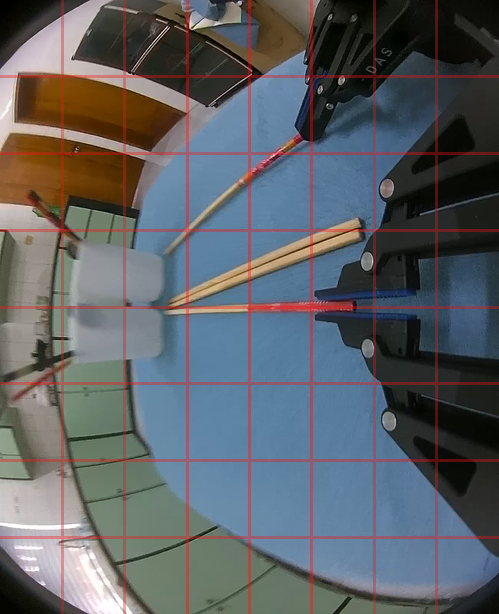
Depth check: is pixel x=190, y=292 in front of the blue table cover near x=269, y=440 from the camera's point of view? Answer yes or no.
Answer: no
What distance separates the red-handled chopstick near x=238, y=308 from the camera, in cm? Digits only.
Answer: 19.1
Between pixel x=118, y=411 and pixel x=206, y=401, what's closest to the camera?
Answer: pixel x=206, y=401
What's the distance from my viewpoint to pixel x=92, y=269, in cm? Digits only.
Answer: 21.5
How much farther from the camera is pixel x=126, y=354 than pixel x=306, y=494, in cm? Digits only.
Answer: 11.2
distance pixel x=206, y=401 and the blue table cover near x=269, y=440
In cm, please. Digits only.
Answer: 8.4
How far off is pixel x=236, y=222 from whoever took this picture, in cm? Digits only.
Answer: 20.7
